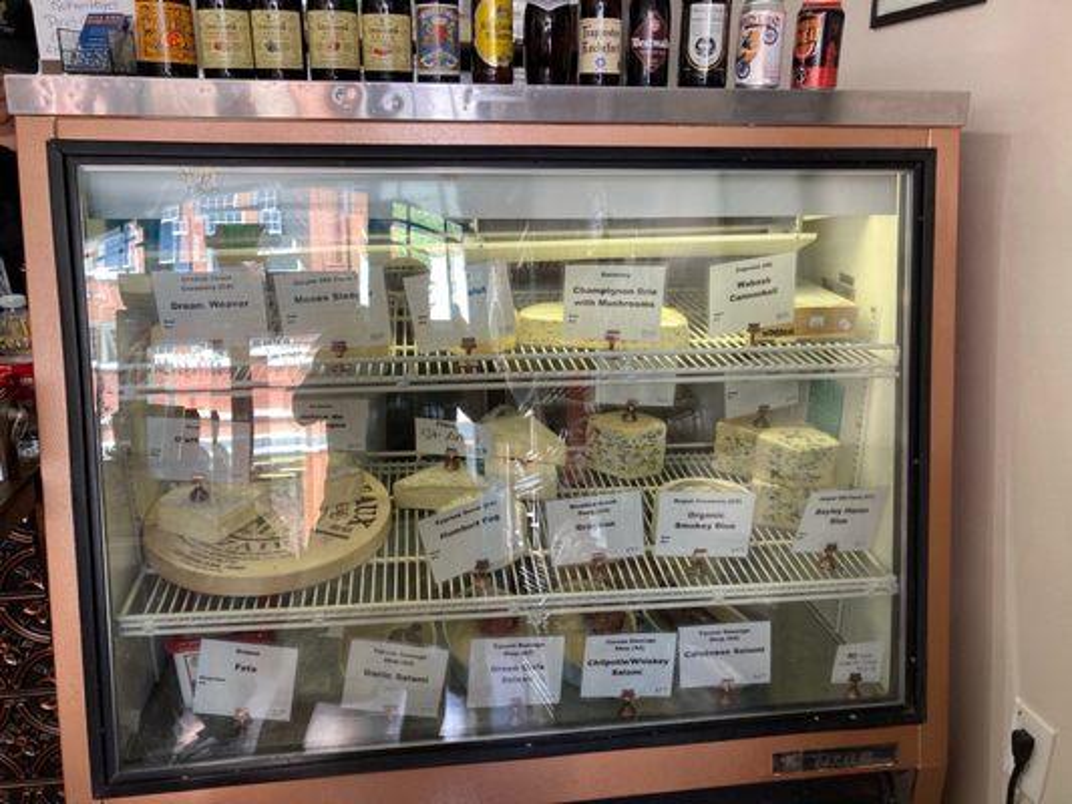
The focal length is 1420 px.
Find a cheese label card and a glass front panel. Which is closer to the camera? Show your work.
Cheese label card: pixel (212, 306), depth ≈ 180.7 cm
Glass front panel: pixel (493, 447), depth ≈ 201.5 cm
Compare the depths: 180.7 < 201.5
Answer: cheese label card
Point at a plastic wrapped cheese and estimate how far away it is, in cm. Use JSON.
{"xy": [554, 330], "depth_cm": 194.1}
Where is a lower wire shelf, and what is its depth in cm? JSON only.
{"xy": [521, 579], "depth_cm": 194.8}
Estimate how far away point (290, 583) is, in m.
1.874
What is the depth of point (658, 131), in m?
1.734
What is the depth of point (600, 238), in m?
1.899
